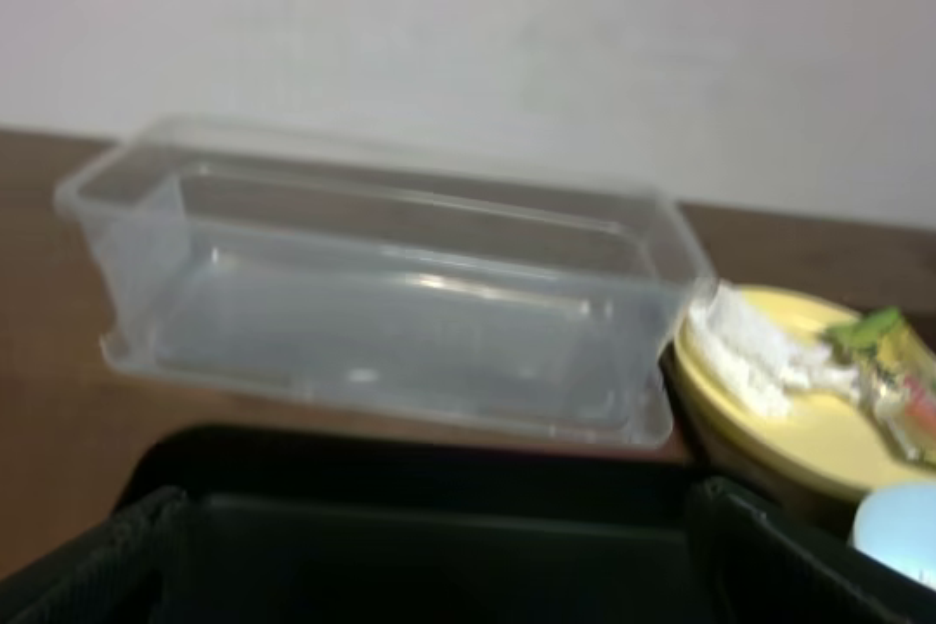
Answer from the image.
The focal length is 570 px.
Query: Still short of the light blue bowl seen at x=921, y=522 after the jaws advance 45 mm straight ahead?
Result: Yes.
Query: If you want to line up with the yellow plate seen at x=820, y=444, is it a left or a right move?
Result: Right.
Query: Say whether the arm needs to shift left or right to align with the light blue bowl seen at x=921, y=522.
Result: Right.
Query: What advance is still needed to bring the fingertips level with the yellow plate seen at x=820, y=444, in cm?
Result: 18.4 cm.
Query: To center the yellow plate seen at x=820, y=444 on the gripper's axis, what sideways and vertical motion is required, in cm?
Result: Right: 22.0 cm, then down: 13.6 cm.
